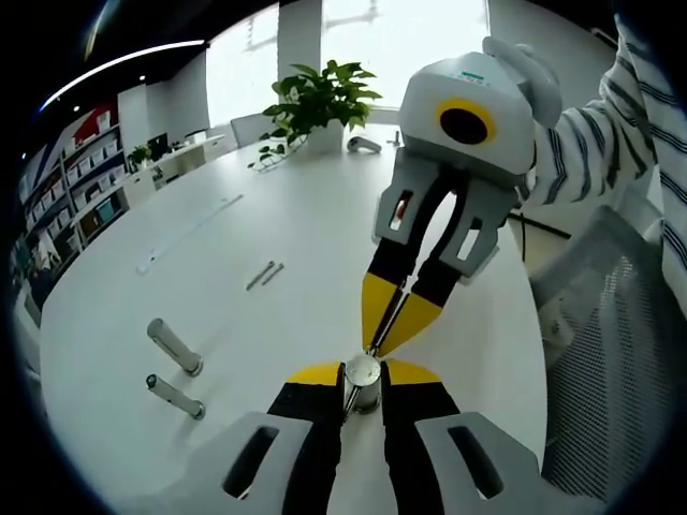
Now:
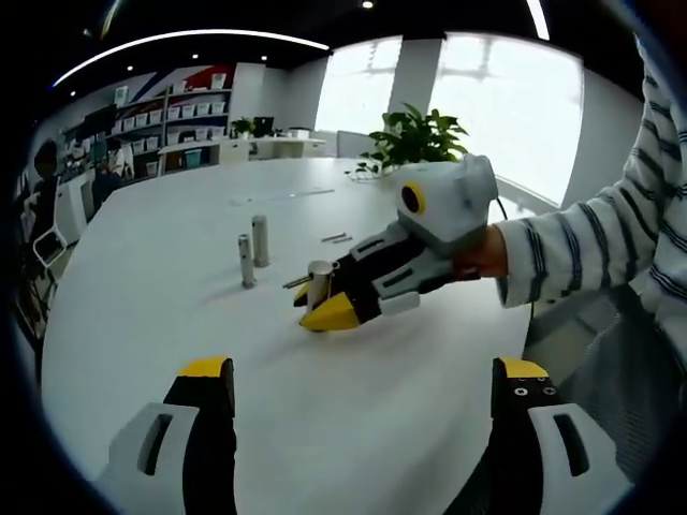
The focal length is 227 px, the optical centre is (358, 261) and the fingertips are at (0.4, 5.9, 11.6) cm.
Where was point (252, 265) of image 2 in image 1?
[184, 385]
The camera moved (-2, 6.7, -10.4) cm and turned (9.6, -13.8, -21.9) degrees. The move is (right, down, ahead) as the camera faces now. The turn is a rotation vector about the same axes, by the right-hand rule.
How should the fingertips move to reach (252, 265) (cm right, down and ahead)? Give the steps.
Same point in image 1: (184, 385)
Lens distortion: too large to triangulate
Depth ~ 23.5 cm
Right of the camera ~ -11.8 cm
Down from the camera ~ 0.5 cm
From the fingertips = (right, down, depth) - fingertips = (-11.8, 0.5, 23.5) - (0.4, 5.9, 11.6) = (-12.2, -5.4, 11.9) cm
If I closed now, would that point be between the fingertips? no
